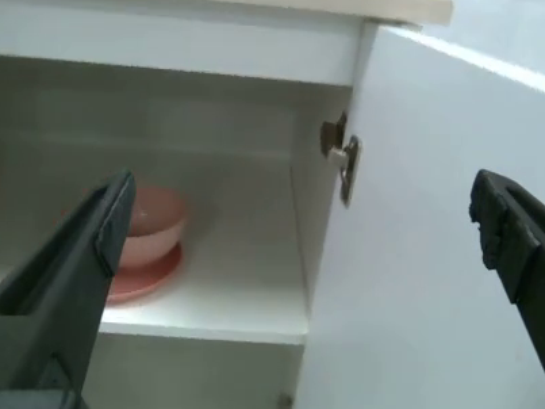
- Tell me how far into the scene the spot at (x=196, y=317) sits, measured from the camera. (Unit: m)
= 0.504
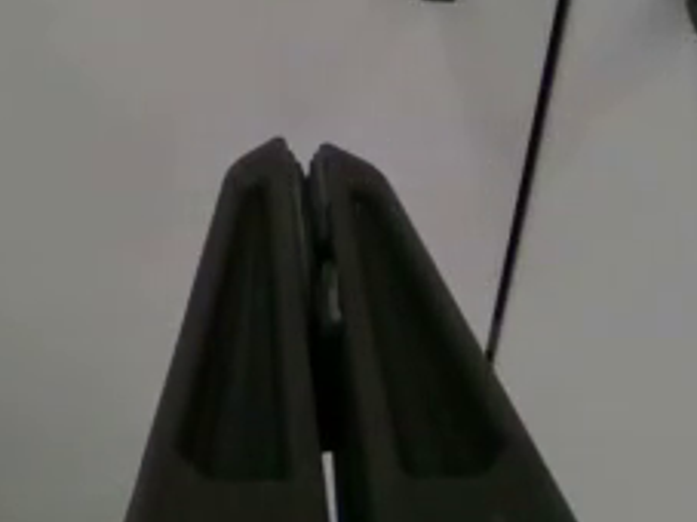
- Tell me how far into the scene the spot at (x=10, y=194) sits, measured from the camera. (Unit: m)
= 0.384
